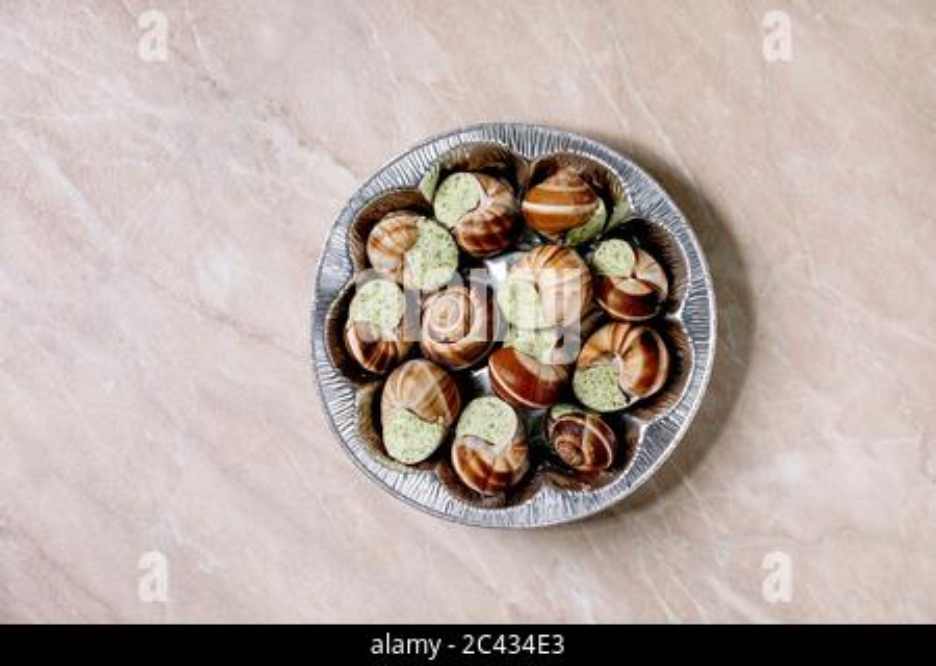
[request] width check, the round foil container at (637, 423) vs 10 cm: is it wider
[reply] Yes
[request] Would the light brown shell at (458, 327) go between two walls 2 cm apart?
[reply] No
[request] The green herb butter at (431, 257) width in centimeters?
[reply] 2.1 cm
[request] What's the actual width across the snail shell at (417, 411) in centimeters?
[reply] 3.1 cm
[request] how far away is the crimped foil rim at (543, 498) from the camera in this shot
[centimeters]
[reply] 61.1 cm
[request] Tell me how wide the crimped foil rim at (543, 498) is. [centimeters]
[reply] 16.6 cm
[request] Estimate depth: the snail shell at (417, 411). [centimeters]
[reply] 60.8 cm
